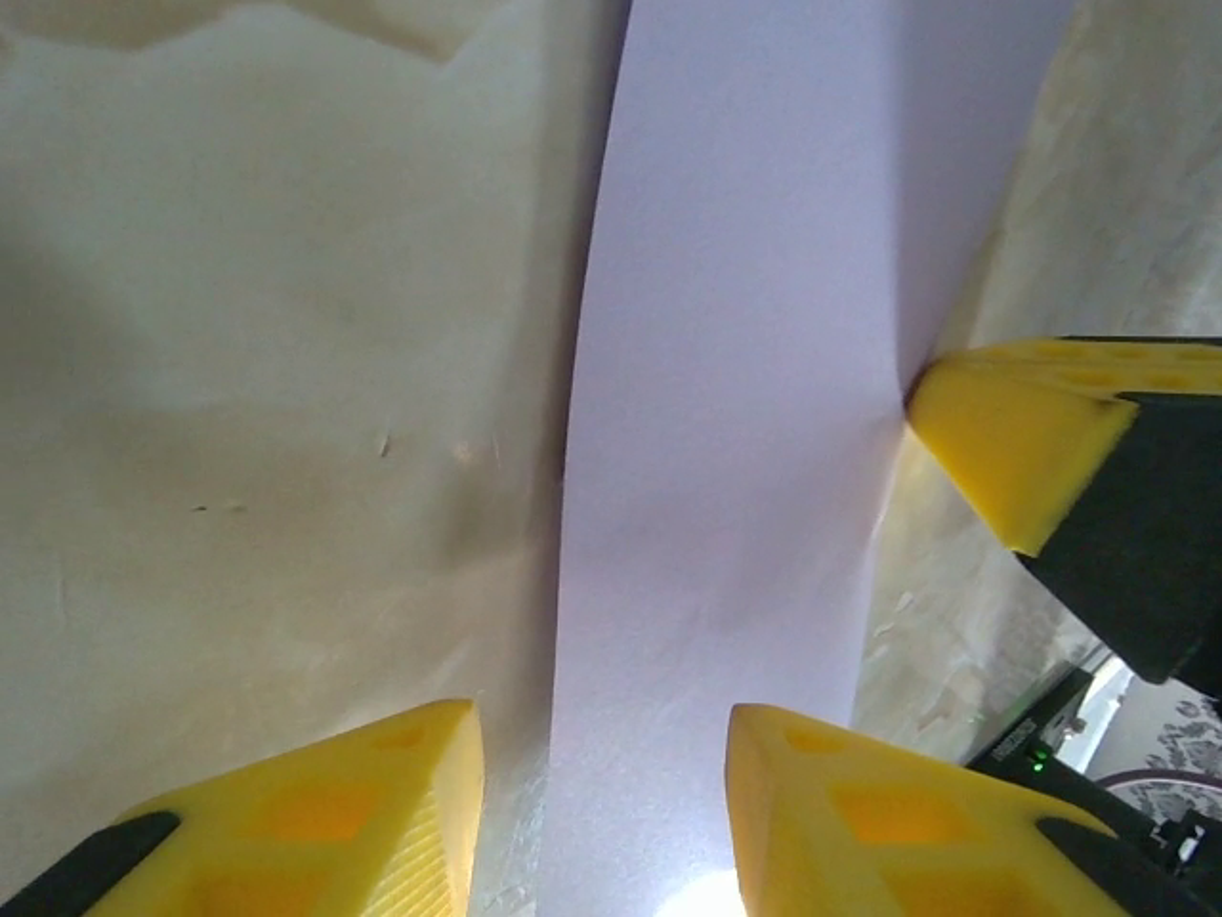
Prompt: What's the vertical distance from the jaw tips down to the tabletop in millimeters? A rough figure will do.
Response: 24 millimeters

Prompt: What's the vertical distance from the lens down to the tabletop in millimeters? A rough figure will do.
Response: 73 millimeters

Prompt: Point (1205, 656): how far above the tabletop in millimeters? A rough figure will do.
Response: 64 millimeters

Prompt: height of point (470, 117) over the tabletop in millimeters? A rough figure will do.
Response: 0 millimeters

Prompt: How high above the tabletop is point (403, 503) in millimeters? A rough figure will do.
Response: 0 millimeters

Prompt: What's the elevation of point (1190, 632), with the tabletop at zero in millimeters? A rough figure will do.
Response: 61 millimeters

